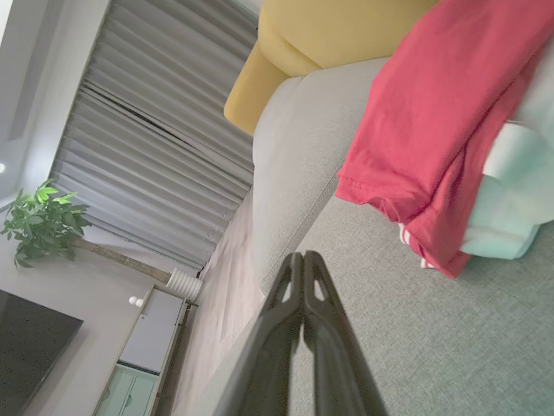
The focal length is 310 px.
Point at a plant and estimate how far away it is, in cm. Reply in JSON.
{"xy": [44, 222], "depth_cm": 279.7}
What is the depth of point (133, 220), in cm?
382.7
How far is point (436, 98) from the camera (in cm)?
17.4
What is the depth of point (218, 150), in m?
3.595
